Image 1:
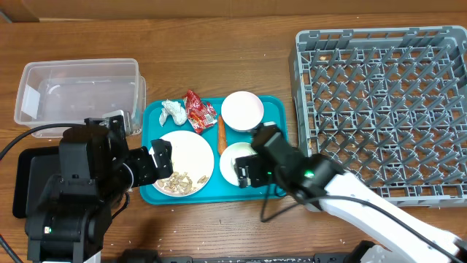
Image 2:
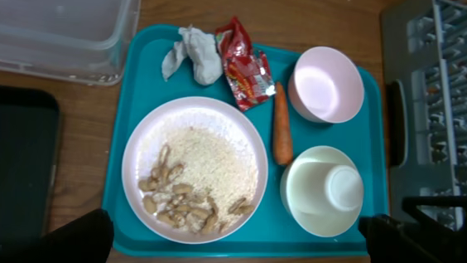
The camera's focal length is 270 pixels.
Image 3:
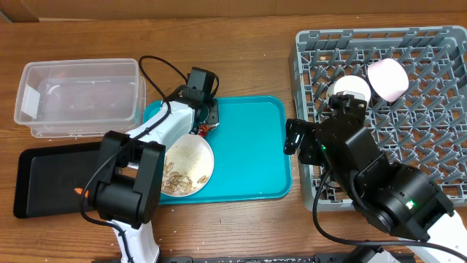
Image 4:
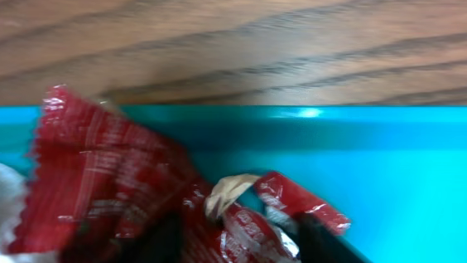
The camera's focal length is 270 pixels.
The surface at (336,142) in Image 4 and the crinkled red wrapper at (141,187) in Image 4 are 0.071 meters apart.
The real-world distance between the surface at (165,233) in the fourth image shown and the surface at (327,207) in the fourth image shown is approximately 0.054 meters.
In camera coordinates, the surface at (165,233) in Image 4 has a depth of 0.076 meters.
